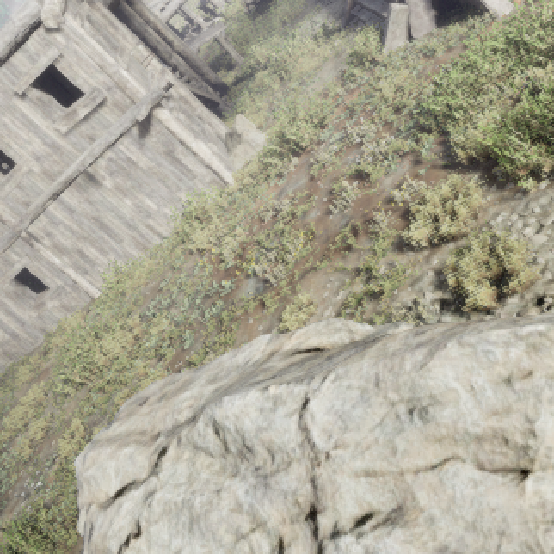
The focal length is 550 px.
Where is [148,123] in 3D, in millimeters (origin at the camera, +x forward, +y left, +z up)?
(11376, 2802, 3360)

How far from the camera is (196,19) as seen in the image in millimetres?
29786

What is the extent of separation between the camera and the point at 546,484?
99.4 inches

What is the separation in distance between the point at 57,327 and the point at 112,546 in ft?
35.4

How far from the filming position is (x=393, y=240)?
745 cm

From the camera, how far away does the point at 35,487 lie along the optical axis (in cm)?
914

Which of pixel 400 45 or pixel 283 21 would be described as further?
pixel 283 21

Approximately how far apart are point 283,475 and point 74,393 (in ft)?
28.0

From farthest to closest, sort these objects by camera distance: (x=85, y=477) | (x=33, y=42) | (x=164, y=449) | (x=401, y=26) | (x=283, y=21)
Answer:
(x=283, y=21)
(x=401, y=26)
(x=33, y=42)
(x=85, y=477)
(x=164, y=449)

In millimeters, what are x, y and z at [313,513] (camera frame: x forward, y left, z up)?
(3175, -165, -1248)

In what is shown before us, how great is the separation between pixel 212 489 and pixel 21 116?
33.1 feet

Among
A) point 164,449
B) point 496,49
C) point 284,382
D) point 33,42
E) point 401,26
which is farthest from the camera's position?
point 401,26

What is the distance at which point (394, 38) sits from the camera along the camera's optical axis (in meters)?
11.2

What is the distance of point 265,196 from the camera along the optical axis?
429 inches

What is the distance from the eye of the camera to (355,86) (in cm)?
1135

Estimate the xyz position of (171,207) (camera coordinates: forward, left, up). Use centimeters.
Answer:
(1246, 250, 165)

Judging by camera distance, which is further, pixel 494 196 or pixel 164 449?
pixel 494 196

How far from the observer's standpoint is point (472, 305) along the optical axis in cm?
592

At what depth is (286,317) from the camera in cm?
775

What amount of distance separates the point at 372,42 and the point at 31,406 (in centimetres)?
1057

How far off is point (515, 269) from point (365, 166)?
12.5 ft

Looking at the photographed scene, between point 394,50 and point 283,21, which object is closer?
point 394,50

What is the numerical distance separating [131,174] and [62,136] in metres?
1.73
